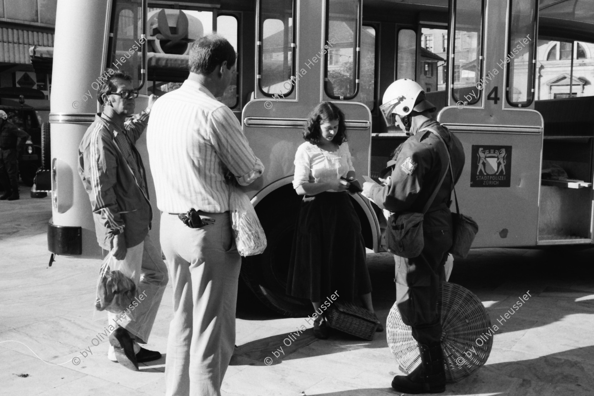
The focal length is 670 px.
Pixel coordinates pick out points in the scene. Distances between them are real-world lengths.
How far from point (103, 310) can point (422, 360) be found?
6.36ft

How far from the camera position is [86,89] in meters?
4.89

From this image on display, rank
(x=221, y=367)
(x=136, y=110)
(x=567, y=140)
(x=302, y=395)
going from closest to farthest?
1. (x=221, y=367)
2. (x=302, y=395)
3. (x=136, y=110)
4. (x=567, y=140)

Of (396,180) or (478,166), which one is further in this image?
(478,166)

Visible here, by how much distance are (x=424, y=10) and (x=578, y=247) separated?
311 cm

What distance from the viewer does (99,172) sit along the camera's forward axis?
392cm

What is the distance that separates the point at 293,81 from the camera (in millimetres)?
5297

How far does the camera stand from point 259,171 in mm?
3207

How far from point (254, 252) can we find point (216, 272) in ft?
0.69

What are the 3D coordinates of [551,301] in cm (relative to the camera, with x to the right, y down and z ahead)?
(235, 96, 612)

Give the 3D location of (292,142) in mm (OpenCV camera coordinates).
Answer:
(-35, -444, 5323)

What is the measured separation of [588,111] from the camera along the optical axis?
288 inches

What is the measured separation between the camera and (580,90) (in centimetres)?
831

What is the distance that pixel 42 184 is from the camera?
8488mm

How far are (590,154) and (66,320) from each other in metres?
4.97

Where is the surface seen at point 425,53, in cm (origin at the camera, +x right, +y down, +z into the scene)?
(144, -161, 743)

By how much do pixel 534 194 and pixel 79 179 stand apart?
388 cm

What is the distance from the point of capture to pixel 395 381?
160 inches

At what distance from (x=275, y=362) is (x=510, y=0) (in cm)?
372

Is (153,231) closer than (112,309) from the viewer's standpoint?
No

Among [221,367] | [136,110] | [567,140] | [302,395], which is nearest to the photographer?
[221,367]

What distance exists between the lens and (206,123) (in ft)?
10.1
